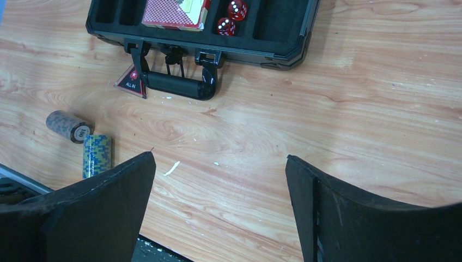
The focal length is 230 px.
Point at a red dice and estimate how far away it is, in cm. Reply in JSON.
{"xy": [226, 24], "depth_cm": 27.6}
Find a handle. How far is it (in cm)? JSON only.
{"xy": [196, 89], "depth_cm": 31.1}
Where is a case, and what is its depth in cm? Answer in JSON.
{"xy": [270, 41], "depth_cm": 27.5}
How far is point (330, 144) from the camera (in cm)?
26.8
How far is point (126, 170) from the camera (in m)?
0.110
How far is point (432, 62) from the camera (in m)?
0.240
